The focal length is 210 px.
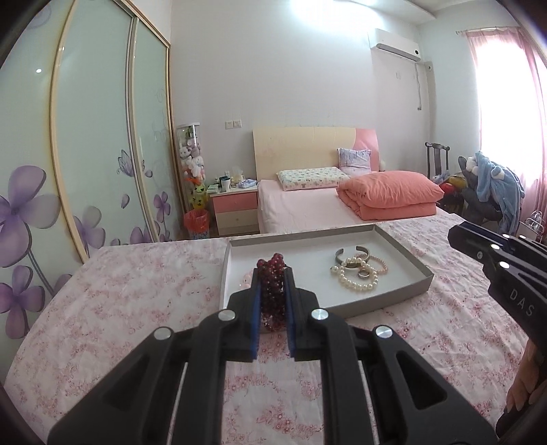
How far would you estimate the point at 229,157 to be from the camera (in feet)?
7.114

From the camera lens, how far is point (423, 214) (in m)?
1.183

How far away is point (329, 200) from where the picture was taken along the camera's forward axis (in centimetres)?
156.9

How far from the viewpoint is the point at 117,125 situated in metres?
0.981

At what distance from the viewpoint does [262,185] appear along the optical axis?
2067 mm

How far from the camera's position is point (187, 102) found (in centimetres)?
186.1

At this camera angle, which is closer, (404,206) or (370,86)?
(404,206)

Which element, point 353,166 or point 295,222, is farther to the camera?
point 353,166

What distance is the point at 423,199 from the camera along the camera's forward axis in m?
1.138

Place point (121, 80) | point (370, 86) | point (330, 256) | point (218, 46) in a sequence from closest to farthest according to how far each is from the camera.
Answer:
point (330, 256) < point (121, 80) < point (218, 46) < point (370, 86)

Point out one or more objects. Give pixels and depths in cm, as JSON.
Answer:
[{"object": "metal cuff", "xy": [352, 251], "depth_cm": 39.7}, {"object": "shallow grey tray", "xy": [403, 259], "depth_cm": 33.1}, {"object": "bed", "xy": [307, 205], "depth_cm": 151.8}, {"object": "pearls", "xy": [359, 284], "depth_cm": 30.0}]

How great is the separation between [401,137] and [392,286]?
110.63 inches

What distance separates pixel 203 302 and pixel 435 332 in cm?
34.5

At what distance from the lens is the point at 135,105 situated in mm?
1148

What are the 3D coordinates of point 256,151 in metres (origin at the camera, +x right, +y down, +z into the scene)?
(-0.172, -0.748, 2.102)

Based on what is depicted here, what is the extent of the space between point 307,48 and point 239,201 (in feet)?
6.359

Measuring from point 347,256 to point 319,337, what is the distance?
13.39 inches

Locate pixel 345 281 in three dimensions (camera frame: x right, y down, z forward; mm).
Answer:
(117, 93, 314)
